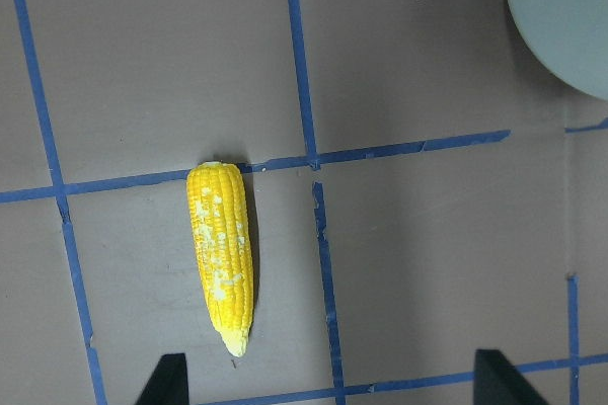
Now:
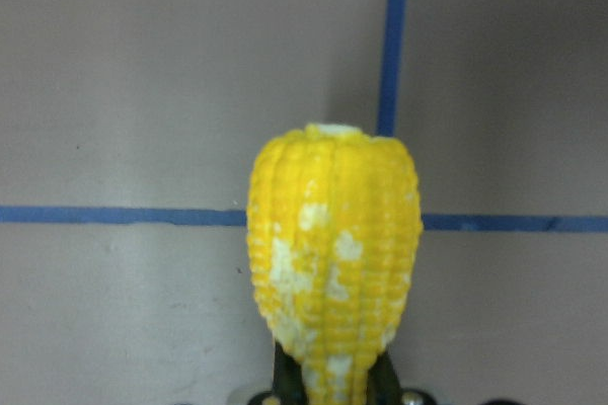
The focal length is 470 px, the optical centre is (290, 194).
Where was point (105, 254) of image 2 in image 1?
[146, 204]
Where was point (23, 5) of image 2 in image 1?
[78, 59]
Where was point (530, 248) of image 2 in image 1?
[410, 164]
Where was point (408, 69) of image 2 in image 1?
[314, 63]
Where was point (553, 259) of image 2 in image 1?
[426, 169]
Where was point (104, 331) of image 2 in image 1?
[152, 254]
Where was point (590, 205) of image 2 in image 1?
[443, 131]
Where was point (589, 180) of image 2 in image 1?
[439, 115]
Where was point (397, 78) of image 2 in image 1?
[308, 70]
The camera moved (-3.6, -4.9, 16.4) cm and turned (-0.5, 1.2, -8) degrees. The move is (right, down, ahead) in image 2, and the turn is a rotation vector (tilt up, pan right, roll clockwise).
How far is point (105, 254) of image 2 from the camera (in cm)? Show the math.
Match in image 1: (146, 204)
Lens distortion: small
With the camera's turn undone = (146, 204) rotated by (0.5, -1.2, 8) degrees = (135, 179)
Parallax in y = 179 − 254 = -75 px
Pixels from centre = 179 − 194 = -15 px
Depth = (focal length × move down − pixels from centre × move ahead) / parallax = (470 × (-4.9) − (-15) × 16.4) / (-75) = (-2303 − (-246)) / (-75) = -2057 / (-75) = 27.4 cm
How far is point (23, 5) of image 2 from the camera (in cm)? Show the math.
Match in image 1: (78, 59)
Lens distortion: small
With the camera's turn undone = (78, 59) rotated by (0.5, -1.2, 8) degrees = (87, 24)
Parallax in x = 87 − 23 = 64 px
Pixels from centre = 87 − 290 = -203 px
Depth = (focal length × move right − pixels from centre × move ahead) / parallax = (470 × (-3.6) − (-203) × 16.4) / 64 = (-1692 − (-3329.2)) / 64 = 1637.2 / 64 = 25.6 cm
